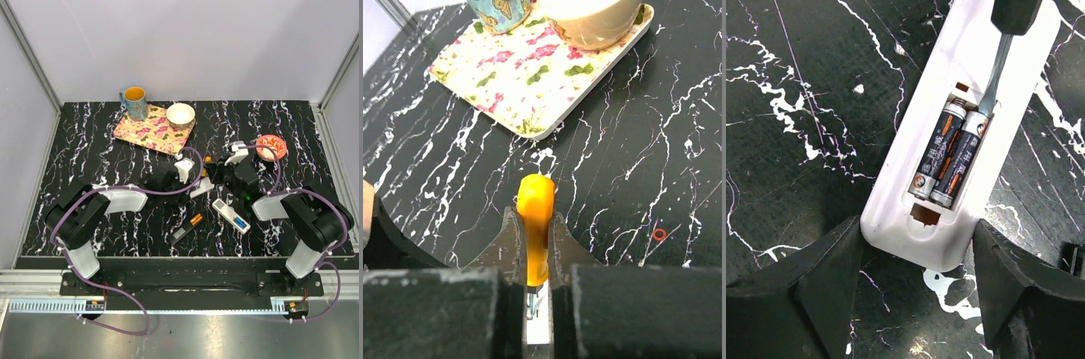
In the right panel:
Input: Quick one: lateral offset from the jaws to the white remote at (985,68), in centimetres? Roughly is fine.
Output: right 3 centimetres
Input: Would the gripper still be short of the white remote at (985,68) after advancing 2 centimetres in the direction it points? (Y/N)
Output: Y
